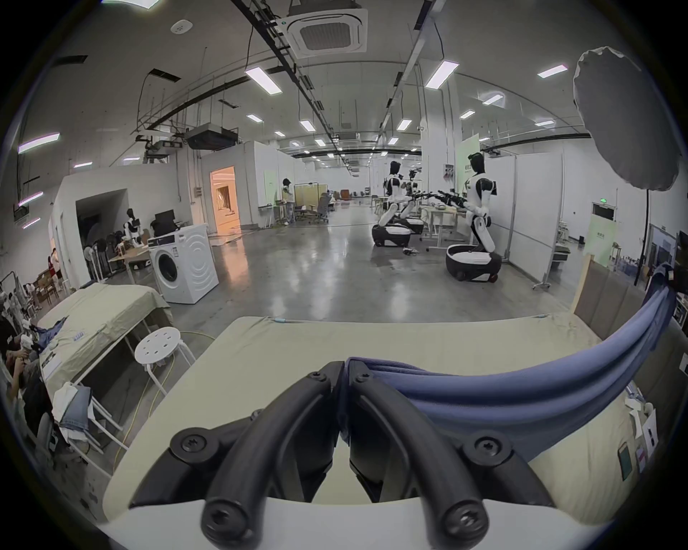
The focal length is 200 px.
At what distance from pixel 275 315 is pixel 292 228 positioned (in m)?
4.769

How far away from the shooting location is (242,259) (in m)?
3.528

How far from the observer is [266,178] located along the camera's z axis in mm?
6393

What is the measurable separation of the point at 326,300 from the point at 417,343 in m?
1.402

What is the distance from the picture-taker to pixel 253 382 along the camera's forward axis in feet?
1.909

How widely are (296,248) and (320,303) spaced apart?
2.291 metres

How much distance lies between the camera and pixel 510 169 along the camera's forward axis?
7.507 ft

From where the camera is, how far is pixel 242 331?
84.8 centimetres

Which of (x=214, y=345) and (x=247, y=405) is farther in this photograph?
(x=214, y=345)

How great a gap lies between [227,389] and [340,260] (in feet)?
8.991

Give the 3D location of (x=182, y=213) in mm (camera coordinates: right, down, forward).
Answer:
(-5664, -2195, 5429)

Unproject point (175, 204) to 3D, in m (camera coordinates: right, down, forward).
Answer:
(-5.815, -2.447, 5.149)

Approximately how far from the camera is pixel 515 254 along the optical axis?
2.523 metres

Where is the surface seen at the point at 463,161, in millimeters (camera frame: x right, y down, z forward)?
(2345, -2267, 3166)

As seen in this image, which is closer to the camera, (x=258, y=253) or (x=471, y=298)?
(x=471, y=298)

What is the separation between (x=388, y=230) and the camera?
3.568 meters

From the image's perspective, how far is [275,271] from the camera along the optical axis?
2892mm

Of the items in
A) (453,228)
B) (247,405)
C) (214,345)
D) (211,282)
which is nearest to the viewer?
(247,405)

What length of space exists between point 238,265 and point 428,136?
5755mm

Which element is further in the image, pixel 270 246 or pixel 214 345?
pixel 270 246

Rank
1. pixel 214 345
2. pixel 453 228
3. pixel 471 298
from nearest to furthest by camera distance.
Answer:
1. pixel 214 345
2. pixel 471 298
3. pixel 453 228

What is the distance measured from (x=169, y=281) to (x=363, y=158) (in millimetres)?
7023

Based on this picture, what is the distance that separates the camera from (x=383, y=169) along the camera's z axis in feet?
21.024
